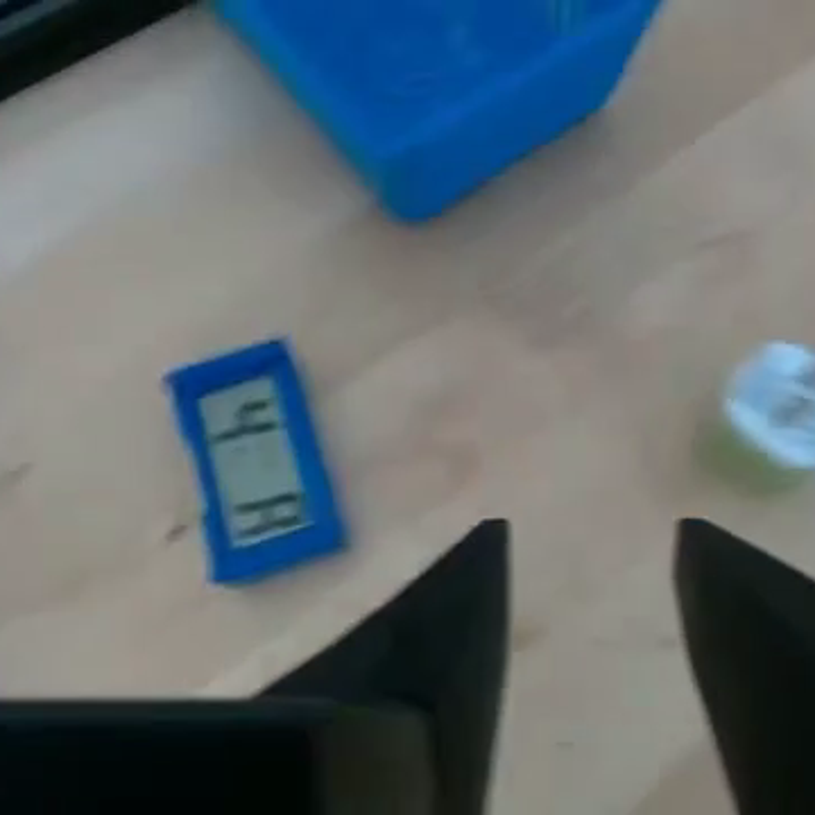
Is the gripper's aim off the disc by no more than 4 cm? (yes/no)
Answer: No.
Give me the fingertip distance to the blue block. Tell me briefly.
Answer: Around 13 cm, I'd say.
Forward distance along the gripper's axis, fingertips to the disc? Tell me briefly.
Answer: Something like 8 cm.
